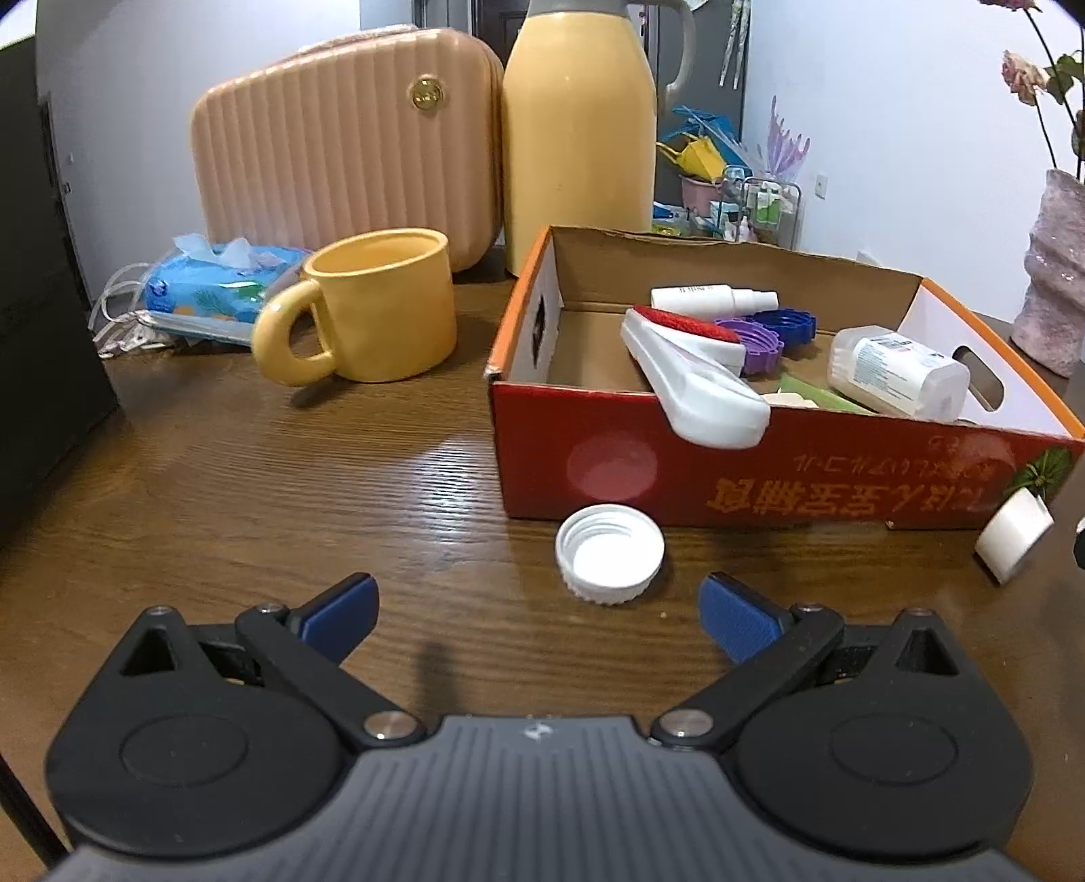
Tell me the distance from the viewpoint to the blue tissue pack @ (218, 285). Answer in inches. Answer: ~12.6 inches
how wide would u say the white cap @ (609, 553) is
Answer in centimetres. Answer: ~4.2 centimetres
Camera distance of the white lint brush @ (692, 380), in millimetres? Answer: ~124 millimetres
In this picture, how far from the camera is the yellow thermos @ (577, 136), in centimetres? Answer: ~34.8 centimetres
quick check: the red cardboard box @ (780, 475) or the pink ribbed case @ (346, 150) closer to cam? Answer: the red cardboard box
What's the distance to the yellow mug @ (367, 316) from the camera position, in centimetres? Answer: ~27.9 centimetres
